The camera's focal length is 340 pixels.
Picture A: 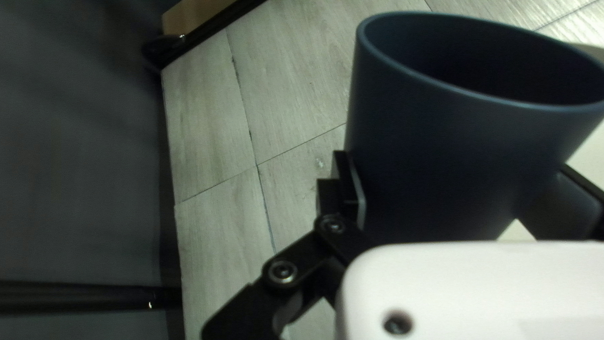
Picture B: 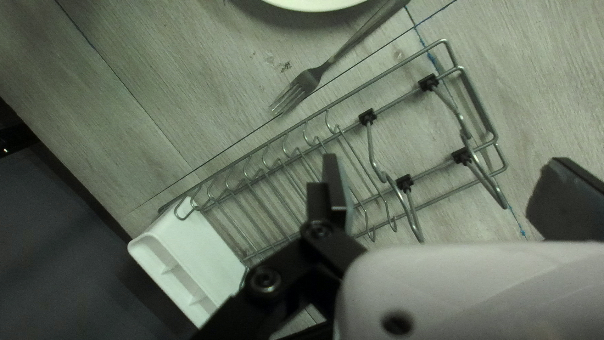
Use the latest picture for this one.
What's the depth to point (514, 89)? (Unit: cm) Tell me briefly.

Close to 34.6 cm.

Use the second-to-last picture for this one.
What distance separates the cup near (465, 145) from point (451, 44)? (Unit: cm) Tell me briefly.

~7.8 cm

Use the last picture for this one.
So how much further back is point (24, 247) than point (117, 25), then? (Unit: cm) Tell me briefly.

Something like 5.7 cm.

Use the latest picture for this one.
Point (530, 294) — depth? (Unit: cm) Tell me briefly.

Around 6.9 cm.

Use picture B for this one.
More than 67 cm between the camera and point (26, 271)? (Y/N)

N

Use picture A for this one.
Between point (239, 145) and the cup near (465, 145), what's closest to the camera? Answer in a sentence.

The cup near (465, 145) is the nearer one.

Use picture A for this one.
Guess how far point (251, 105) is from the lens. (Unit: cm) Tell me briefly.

About 55.2 cm from the camera.

